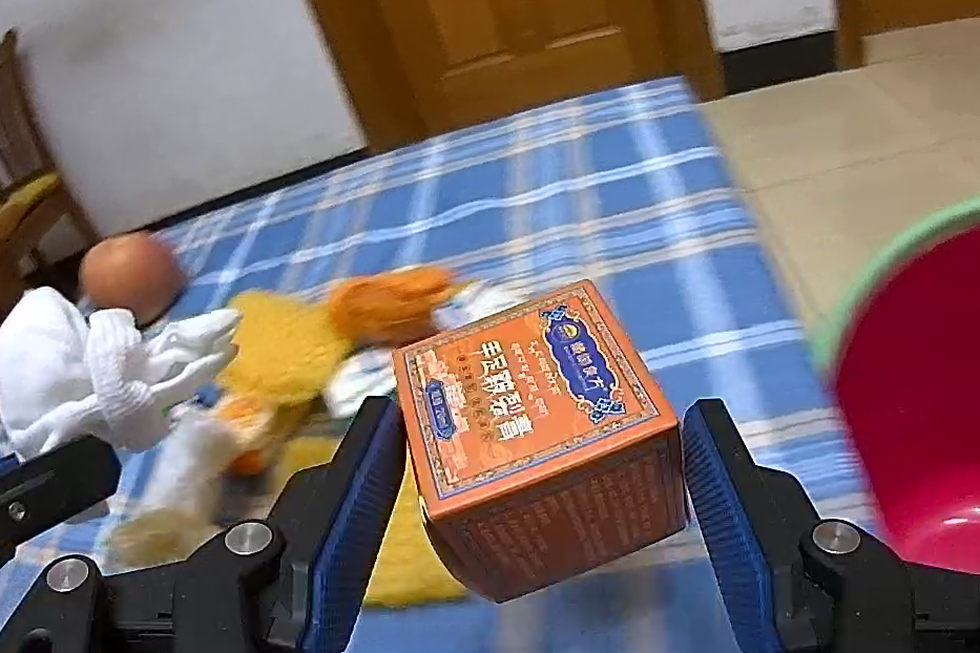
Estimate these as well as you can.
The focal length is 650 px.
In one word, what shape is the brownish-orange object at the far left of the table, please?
Round
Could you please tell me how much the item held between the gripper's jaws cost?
I can't tell its price from the photo.
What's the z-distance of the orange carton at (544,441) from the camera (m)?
0.103 m.
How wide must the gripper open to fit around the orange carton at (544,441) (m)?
0.044 m.
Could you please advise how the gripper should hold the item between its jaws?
Gently, without crushing its sides.
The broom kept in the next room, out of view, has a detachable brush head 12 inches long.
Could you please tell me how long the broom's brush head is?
12 inches long.
